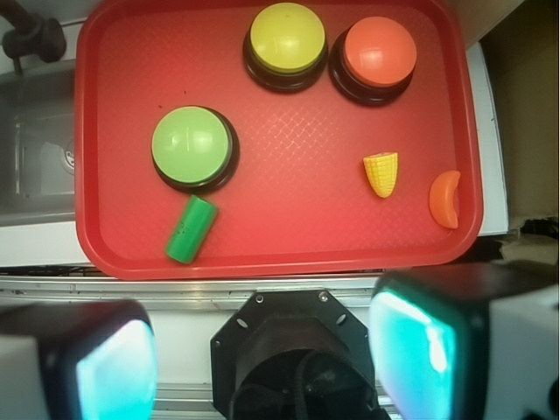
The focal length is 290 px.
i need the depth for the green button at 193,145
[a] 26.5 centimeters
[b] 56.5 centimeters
[a] 26.5 centimeters
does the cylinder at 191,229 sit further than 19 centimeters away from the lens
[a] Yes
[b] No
[a] Yes
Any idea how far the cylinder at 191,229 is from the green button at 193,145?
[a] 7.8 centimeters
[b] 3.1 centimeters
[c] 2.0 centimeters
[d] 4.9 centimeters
[a] 7.8 centimeters
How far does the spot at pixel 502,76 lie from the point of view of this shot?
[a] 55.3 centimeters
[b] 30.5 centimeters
[b] 30.5 centimeters
